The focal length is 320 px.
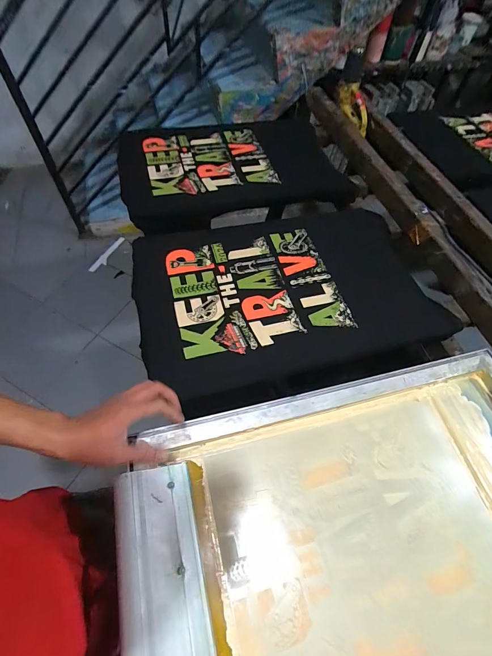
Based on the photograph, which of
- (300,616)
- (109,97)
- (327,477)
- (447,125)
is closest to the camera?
(300,616)

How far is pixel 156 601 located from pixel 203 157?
98.0 cm

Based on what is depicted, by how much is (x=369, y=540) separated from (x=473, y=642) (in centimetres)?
15.7

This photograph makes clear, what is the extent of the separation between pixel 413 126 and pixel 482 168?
0.276m

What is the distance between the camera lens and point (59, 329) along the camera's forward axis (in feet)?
5.702

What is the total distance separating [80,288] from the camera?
6.211ft

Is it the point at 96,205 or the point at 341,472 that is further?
the point at 96,205

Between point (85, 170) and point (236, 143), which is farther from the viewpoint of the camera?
point (85, 170)

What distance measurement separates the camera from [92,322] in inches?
68.38

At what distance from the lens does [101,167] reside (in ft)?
6.909

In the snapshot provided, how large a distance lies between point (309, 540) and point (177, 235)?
0.645 m

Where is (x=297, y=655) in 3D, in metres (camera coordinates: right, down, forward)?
(0.062, 0.389, 0.376)

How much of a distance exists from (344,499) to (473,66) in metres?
2.699

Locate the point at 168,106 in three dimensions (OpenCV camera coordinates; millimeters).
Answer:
(-434, -1241, 1776)

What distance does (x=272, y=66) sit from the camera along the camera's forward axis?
1.608 meters

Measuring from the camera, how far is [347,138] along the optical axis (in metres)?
1.038

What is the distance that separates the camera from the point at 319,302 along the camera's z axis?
0.666 metres

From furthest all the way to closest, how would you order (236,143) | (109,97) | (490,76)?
(490,76)
(109,97)
(236,143)

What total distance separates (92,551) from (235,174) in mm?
876

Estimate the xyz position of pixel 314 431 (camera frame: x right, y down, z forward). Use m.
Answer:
(0.112, 0.171, 0.519)

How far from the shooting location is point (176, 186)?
0.825 metres

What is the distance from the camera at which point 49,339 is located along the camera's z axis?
170.4 centimetres

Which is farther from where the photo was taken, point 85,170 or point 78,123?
point 85,170
